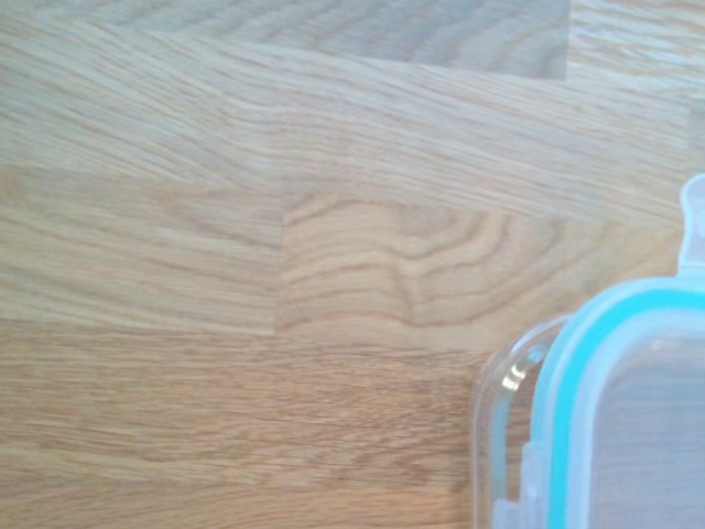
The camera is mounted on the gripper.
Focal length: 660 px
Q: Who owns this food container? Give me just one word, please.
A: Unknown
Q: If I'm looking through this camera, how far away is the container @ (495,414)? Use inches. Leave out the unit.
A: 9.4
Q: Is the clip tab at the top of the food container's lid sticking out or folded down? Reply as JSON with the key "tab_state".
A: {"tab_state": "sticking out"}
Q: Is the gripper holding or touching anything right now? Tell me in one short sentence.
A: No gripper is visible in the photo, and nothing can be seen being held or touched.
